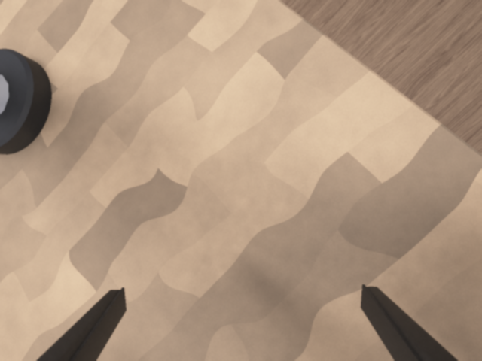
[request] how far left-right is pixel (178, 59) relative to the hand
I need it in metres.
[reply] About 0.05 metres to the left.
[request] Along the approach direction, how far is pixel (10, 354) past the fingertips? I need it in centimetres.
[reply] Something like 10 centimetres.
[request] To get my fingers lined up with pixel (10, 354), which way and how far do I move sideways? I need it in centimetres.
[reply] It's 18 centimetres to the left.
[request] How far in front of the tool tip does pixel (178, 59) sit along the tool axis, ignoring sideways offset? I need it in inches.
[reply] Roughly 5 inches ahead of the tips.
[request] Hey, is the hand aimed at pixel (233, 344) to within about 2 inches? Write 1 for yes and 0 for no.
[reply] 0
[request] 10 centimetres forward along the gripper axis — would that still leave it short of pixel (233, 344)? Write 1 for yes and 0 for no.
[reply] 0
